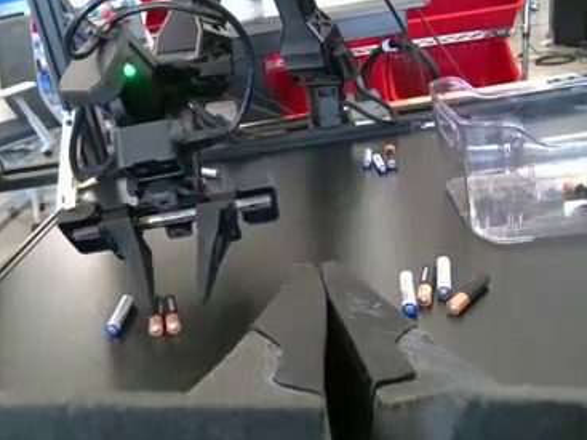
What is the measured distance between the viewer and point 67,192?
67.2 centimetres

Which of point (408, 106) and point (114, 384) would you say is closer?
point (114, 384)

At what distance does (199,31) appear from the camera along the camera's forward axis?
1.523ft

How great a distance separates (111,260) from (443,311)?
319mm

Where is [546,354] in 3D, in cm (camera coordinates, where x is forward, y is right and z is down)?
(31.6, 14.8, 7.9)

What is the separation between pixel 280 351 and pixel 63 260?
514 millimetres

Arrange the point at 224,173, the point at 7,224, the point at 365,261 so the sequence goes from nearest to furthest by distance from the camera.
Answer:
1. the point at 365,261
2. the point at 224,173
3. the point at 7,224

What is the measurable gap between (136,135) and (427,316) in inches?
9.59

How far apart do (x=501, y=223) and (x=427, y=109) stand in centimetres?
34.1

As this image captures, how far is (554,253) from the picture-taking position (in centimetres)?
41.0

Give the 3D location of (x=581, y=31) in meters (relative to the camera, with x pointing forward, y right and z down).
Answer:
(3.843, 2.090, -1.376)

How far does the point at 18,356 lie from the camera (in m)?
0.388

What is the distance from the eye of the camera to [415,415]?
54mm

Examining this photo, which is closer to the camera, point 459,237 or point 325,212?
point 459,237

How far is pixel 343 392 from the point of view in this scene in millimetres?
80

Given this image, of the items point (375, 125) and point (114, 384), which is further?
point (375, 125)

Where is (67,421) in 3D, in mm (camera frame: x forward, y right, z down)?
(36, -16, 14)

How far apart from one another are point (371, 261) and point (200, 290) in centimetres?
14.3

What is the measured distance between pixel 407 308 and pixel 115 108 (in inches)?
10.70

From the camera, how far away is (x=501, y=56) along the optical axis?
1.844m

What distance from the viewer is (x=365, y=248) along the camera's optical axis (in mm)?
456

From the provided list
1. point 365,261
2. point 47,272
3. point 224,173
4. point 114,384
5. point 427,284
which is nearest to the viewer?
point 114,384

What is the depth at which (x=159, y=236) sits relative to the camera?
0.542m
